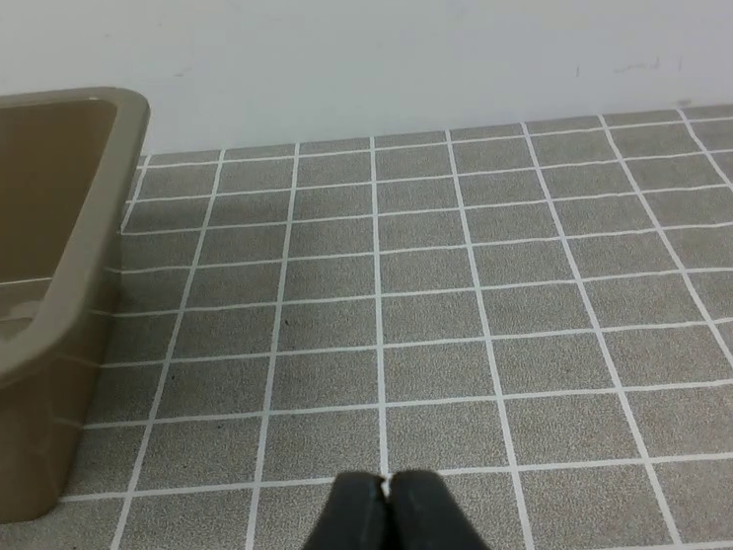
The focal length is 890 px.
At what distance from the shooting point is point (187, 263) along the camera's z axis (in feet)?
1.612

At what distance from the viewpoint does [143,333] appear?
440 mm

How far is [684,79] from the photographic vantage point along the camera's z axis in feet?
1.942

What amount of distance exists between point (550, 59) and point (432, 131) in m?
0.088

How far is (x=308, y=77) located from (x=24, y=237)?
219 mm

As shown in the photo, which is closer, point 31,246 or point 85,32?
point 31,246

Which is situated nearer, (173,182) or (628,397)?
(628,397)

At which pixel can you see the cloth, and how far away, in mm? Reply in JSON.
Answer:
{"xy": [593, 331], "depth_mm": 410}

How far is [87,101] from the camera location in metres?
0.413

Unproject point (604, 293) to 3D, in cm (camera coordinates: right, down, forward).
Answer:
(11.5, 0.9, 43.4)

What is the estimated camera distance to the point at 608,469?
0.339m

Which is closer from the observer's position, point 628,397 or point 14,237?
point 628,397

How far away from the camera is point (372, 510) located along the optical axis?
0.101 m

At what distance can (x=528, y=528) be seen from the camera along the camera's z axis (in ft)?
1.046

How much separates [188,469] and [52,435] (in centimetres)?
6.0

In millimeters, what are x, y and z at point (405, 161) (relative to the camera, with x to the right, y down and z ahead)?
(25, -72, 570)

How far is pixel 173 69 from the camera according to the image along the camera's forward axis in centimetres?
57.8

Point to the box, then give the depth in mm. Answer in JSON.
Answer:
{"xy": [79, 279], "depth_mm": 309}

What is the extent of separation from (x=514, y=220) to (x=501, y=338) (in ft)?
0.351
